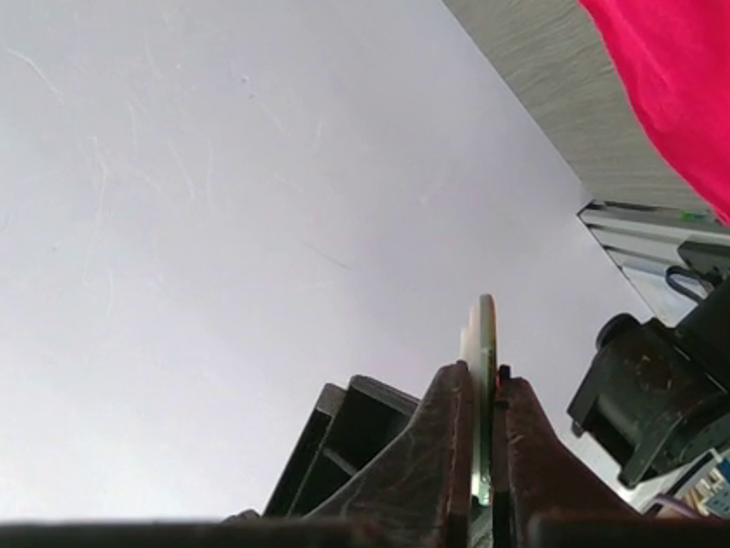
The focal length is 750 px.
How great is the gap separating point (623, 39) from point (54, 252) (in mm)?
549

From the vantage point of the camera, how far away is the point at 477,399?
118 millimetres

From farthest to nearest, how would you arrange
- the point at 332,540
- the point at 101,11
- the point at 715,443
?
1. the point at 101,11
2. the point at 715,443
3. the point at 332,540

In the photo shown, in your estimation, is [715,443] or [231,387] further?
[231,387]

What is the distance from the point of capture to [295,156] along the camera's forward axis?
2.368 ft

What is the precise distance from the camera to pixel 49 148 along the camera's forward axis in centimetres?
70.9

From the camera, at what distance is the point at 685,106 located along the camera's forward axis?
1.109 feet

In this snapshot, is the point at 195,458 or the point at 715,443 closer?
the point at 715,443

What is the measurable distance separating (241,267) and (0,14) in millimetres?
285

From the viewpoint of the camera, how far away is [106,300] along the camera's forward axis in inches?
28.59

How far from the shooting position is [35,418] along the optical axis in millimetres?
734

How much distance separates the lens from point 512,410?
0.358ft

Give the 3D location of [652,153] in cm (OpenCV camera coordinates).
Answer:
(19.4, -8.2, 48.2)

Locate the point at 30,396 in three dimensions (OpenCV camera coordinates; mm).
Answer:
(-293, 110, 731)

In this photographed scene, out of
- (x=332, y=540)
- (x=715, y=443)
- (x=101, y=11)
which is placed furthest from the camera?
(x=101, y=11)

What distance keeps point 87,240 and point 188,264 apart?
0.086 metres

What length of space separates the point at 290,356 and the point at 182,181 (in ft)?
0.617

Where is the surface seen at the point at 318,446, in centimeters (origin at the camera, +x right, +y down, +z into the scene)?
(-1.4, 5.4, 23.9)

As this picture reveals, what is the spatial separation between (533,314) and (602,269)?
0.088 m

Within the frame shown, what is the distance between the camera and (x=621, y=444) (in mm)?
435

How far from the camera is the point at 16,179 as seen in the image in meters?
0.711

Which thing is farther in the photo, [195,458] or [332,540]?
[195,458]

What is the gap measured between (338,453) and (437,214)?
0.522 meters
